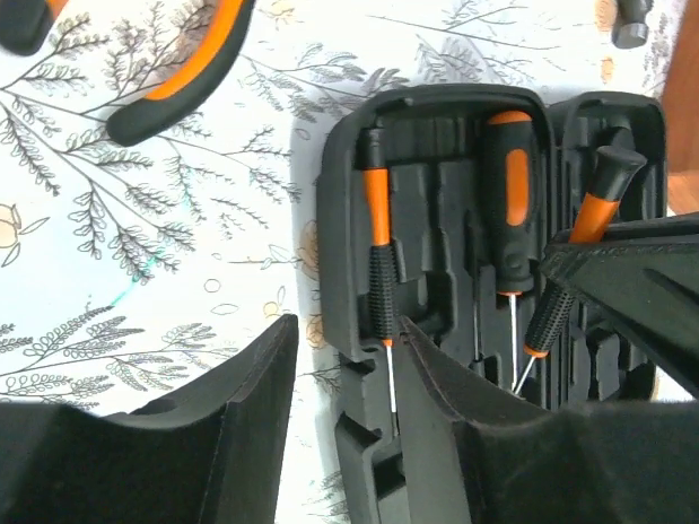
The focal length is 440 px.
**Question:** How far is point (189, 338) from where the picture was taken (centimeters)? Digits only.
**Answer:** 17.1

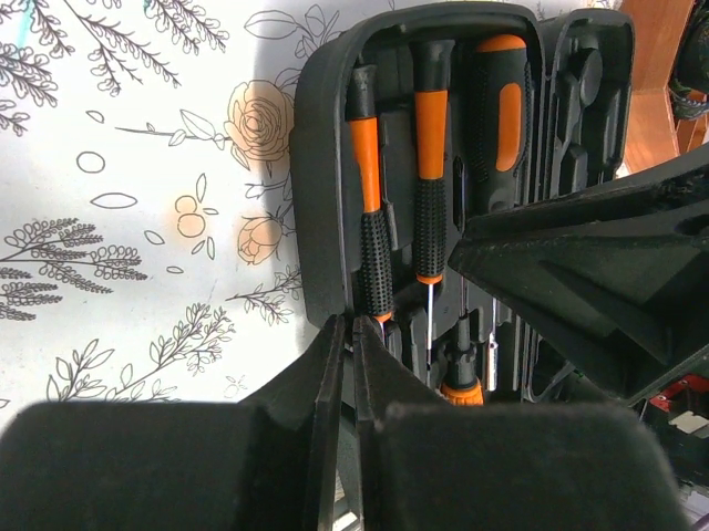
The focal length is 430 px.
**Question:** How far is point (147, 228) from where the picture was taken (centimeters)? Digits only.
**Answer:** 12.5

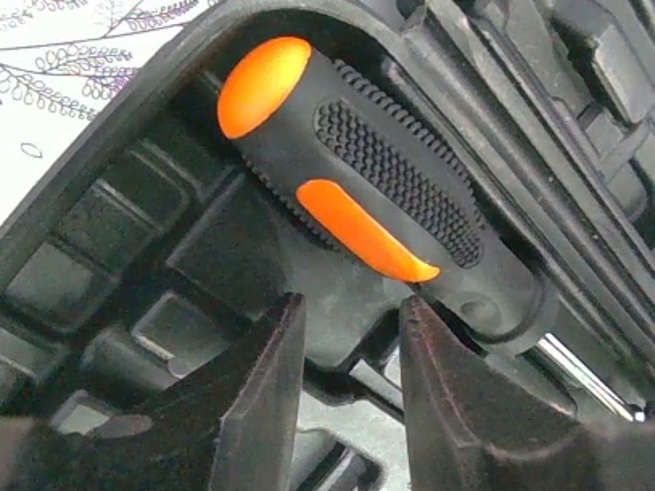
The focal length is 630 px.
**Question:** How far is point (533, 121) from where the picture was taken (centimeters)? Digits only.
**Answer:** 14.4

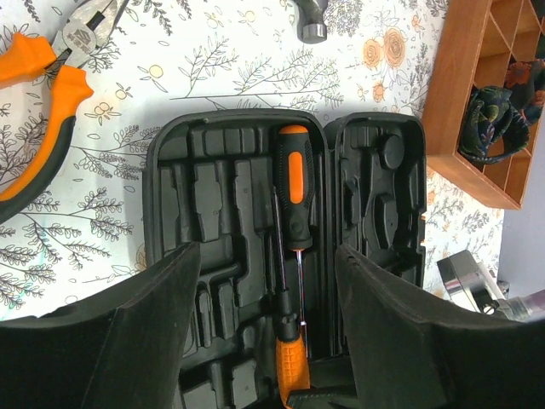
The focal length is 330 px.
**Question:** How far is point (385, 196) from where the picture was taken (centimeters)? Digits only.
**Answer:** 34.9

